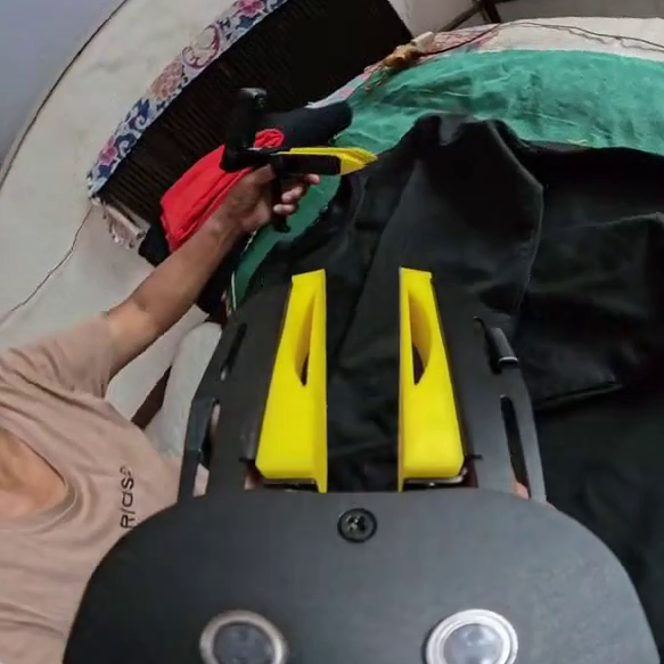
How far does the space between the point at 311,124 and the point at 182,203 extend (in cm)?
36.3

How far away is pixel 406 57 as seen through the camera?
2.125 feet

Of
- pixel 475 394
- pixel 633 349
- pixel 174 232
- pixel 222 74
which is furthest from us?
pixel 222 74

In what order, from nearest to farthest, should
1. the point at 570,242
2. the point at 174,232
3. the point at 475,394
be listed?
the point at 475,394
the point at 570,242
the point at 174,232

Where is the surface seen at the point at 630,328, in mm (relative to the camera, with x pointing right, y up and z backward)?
(216, -7, -171)

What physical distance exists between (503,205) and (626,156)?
0.472 ft

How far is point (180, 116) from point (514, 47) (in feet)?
3.53

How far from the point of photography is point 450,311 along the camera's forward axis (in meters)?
0.09

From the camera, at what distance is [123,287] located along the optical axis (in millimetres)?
1317

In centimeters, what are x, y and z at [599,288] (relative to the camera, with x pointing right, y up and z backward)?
(21.2, 2.7, -19.7)

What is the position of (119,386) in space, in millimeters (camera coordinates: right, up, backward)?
(-1198, -341, -1602)

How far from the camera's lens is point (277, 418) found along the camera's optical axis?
74 mm

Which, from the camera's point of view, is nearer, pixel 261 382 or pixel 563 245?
pixel 261 382

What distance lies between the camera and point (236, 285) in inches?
27.70

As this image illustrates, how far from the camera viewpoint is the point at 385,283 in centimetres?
36.6

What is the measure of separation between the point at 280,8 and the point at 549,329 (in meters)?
1.29

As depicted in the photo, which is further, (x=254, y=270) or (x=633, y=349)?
(x=254, y=270)

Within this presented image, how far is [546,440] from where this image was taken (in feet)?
0.66

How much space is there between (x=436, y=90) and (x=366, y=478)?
0.71 m

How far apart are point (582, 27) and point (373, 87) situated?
60.5cm

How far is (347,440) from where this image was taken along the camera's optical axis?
0.32 m

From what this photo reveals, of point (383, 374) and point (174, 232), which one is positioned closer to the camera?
point (383, 374)

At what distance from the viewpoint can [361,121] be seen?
720 mm
